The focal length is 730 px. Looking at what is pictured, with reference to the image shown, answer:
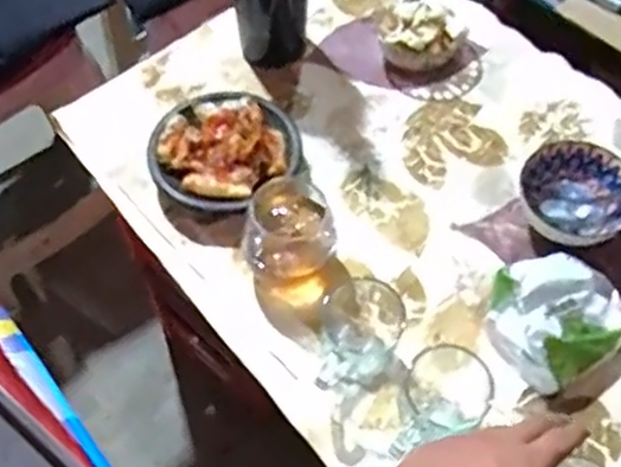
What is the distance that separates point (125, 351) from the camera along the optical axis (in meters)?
1.172

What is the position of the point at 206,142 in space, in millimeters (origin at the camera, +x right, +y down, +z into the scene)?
(-108, -93, 761)

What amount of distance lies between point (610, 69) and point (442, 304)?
33.12 inches

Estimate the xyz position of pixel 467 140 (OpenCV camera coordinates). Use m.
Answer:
(0.171, -0.101, 0.812)

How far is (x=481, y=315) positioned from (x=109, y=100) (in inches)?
18.87

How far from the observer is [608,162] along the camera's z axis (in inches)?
29.05

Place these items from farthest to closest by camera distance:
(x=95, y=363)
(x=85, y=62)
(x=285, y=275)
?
(x=95, y=363), (x=85, y=62), (x=285, y=275)

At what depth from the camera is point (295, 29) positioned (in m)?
0.851

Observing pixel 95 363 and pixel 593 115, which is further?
pixel 95 363

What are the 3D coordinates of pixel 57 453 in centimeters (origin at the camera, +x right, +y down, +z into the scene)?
(-24.0, 20.8, 67.6)

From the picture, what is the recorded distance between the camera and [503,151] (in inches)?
31.69

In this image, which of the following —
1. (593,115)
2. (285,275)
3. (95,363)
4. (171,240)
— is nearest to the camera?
(285,275)

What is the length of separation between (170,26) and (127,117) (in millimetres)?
241

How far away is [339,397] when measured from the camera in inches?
26.02

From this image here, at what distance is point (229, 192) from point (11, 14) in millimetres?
501

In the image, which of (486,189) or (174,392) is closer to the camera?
(486,189)

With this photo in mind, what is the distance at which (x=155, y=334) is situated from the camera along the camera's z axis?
116.5 cm

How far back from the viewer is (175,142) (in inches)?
29.74

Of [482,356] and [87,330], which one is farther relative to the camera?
[87,330]

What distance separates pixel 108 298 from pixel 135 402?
19.3 cm

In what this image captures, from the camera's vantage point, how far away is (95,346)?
125.9cm

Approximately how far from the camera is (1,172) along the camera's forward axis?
56.79 inches

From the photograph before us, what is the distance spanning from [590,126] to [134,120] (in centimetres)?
50.9
